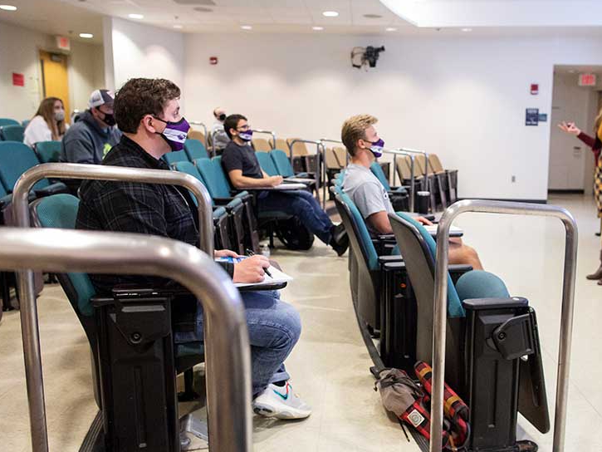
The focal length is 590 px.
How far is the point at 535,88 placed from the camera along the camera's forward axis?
9.83 metres

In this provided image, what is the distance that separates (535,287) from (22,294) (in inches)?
145

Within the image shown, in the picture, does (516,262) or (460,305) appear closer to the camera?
(460,305)

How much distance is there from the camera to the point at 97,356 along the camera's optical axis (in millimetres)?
1902

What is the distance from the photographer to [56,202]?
205cm

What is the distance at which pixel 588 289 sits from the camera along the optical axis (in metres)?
4.26

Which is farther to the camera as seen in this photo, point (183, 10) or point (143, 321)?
point (183, 10)

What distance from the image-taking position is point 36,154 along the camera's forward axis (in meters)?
5.24

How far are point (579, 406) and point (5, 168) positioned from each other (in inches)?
154

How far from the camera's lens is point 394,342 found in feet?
8.56

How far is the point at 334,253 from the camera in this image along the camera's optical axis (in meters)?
5.37

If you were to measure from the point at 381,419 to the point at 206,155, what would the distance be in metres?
4.84

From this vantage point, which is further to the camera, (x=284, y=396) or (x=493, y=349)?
(x=284, y=396)

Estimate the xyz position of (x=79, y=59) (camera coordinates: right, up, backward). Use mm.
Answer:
(-4715, 3546, -12898)

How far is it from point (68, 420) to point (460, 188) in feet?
29.1

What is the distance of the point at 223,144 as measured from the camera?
782cm

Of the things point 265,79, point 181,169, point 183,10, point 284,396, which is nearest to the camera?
point 284,396

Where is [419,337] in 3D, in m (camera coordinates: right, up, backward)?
(0.48, -0.45, -2.37)

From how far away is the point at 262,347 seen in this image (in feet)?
6.88

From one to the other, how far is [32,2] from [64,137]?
5.27 metres

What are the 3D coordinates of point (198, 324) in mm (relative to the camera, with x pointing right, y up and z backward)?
(-328, -317, -1926)

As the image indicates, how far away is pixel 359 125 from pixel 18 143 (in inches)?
106

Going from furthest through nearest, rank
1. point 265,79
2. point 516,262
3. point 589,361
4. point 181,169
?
1. point 265,79
2. point 516,262
3. point 181,169
4. point 589,361
